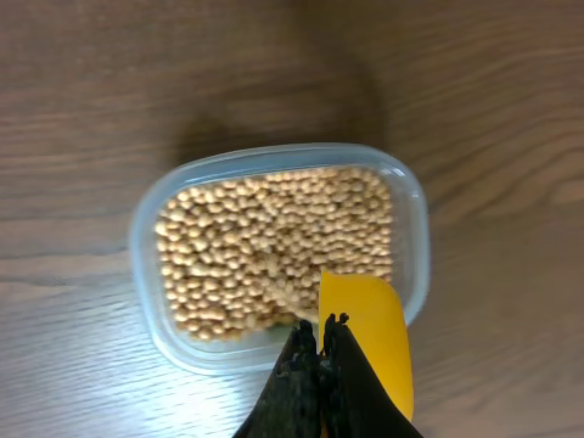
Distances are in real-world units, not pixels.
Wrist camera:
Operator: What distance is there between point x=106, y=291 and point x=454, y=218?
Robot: Taking depth into account, point x=106, y=291 and point x=454, y=218 are 265mm apart.
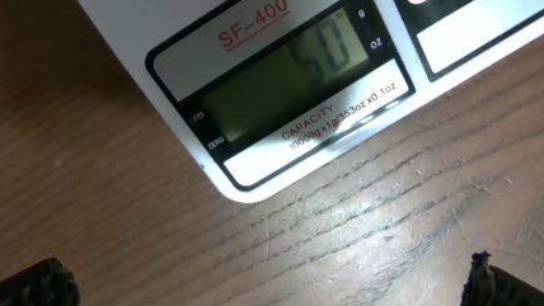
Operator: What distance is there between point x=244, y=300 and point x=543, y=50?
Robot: Taking depth into account, point x=244, y=300 and point x=543, y=50 are 152mm apart.
